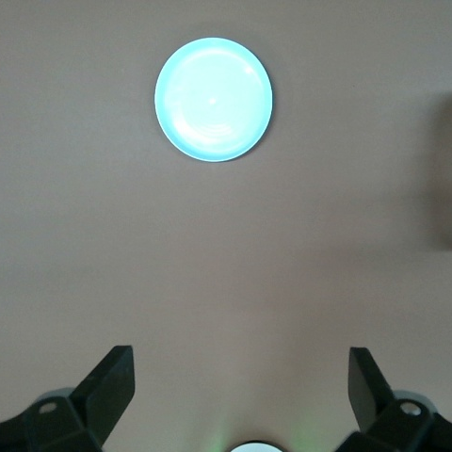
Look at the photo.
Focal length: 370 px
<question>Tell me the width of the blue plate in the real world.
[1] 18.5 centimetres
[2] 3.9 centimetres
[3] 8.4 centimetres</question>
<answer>1</answer>
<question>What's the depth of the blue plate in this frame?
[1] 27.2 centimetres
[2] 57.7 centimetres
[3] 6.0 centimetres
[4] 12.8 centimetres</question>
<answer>2</answer>
